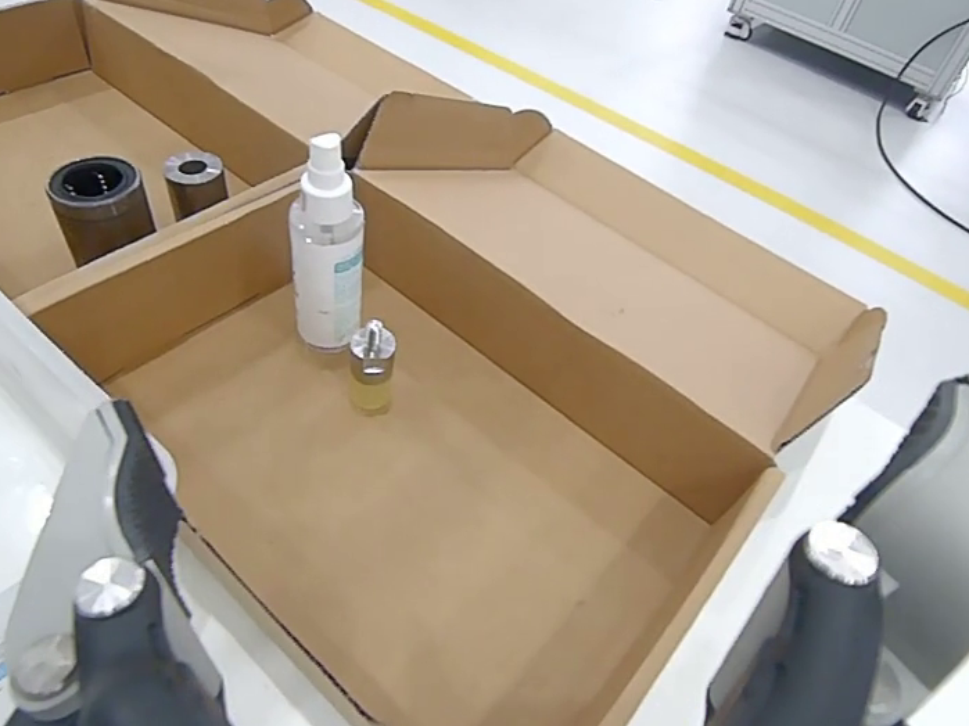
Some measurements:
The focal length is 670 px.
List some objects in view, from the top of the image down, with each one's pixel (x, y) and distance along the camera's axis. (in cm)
- dark metal cylinder: [196, 180]; 43.1 cm
- dark metal cylinder: [100, 205]; 37.5 cm
- white spray bottle: [326, 222]; 35.0 cm
- small glass bottle: [372, 347]; 36.5 cm

